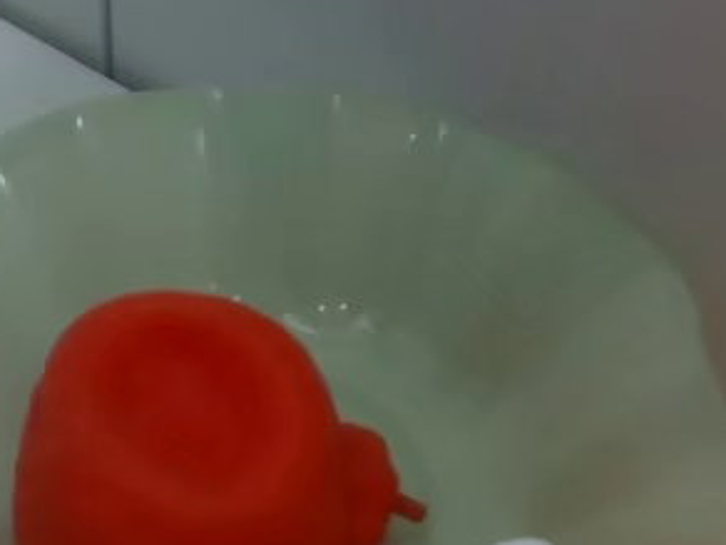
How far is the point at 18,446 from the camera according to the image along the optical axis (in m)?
0.39

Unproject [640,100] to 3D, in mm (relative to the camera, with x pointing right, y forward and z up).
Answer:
(71, 396, 44)

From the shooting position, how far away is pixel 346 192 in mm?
434

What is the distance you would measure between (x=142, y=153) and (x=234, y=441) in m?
0.12

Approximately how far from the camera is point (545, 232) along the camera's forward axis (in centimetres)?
41.4

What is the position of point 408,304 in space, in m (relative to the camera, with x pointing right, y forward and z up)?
(0.013, 0.432, -0.009)

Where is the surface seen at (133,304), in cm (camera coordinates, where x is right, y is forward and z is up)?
(-5.4, 35.3, -0.8)

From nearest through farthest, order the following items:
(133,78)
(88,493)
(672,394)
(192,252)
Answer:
(88,493)
(672,394)
(192,252)
(133,78)

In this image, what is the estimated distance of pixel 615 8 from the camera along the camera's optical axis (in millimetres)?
386

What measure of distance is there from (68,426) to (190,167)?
11.7 cm

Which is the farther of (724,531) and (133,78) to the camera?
(133,78)

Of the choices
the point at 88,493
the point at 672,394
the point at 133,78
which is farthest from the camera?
the point at 133,78

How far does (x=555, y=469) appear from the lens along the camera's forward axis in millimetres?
393

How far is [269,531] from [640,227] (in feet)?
0.48

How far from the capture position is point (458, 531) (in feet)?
1.28

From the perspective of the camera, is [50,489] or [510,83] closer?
[50,489]

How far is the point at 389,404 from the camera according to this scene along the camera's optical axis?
420 millimetres

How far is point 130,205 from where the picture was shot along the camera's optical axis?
424 millimetres

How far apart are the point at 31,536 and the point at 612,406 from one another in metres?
0.15

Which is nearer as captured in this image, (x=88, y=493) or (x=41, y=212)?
(x=88, y=493)

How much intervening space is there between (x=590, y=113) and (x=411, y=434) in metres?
0.10

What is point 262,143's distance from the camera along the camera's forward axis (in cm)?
43.2

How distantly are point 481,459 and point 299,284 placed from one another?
75mm
